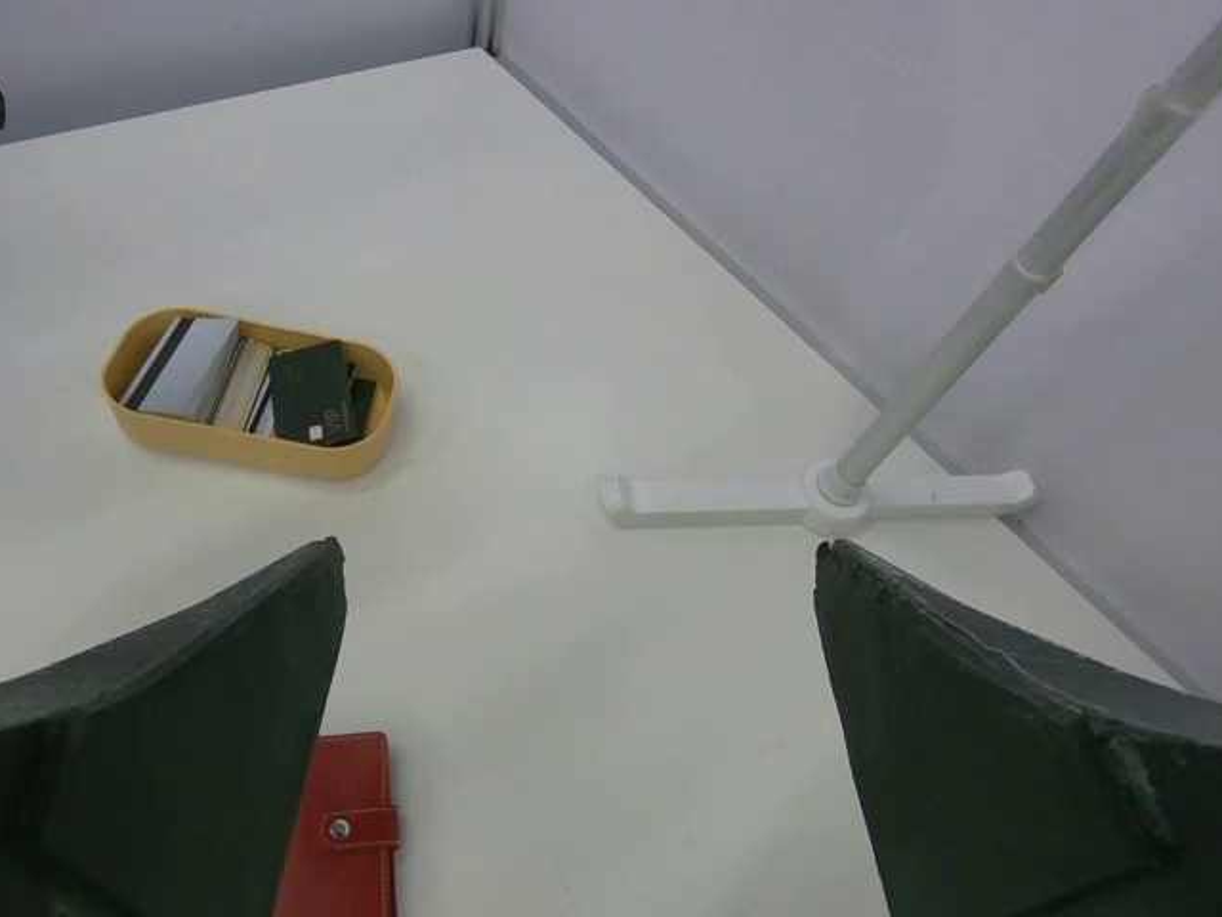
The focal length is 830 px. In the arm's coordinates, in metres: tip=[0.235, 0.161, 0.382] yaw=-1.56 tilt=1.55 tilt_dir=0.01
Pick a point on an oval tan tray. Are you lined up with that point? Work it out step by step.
Oval tan tray: at (335, 463)
Going straight down, the gripper lands at: (442, 912)
Offset right in the image ≈ -0.102 m
Offset up in the image ≈ 0.263 m
Image right, in the arm's axes = (cos(yaw), sin(yaw)) = (cos(-1.56), sin(-1.56)) = (0.011, -1.000)
Image up, in the arm's axes = (-sin(yaw), cos(yaw)) = (1.000, 0.011)
Move = offset right × image right + offset up × image up = -0.102 × (0.011, -1.000) + 0.263 × (1.000, 0.011) = (0.262, 0.105) m
Goal = tip + move = (0.235, 0.161) + (0.262, 0.105) = (0.497, 0.266) m
Distance to move = √(0.262² + 0.105²) = 0.282 m
Lined up (within 0.02 m)? 0.282 ≥ 0.02, so no
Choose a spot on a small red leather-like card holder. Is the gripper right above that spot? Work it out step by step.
Small red leather-like card holder: at (344, 839)
Going straight down, the gripper lands at: (442, 912)
Offset right in the image ≈ -0.056 m
Offset up in the image ≈ 0.028 m
Image right, in the arm's axes = (cos(yaw), sin(yaw)) = (cos(-1.56), sin(-1.56)) = (0.011, -1.000)
Image up, in the arm's axes = (-sin(yaw), cos(yaw)) = (1.000, 0.011)
Move = offset right × image right + offset up × image up = -0.056 × (0.011, -1.000) + 0.028 × (1.000, 0.011) = (0.027, 0.056) m
Goal = tip + move = (0.235, 0.161) + (0.027, 0.056) = (0.262, 0.217) m
Distance to move = √(0.027² + 0.056²) = 0.062 m
Lined up (within 0.02 m)? 0.062 ≥ 0.02, so no
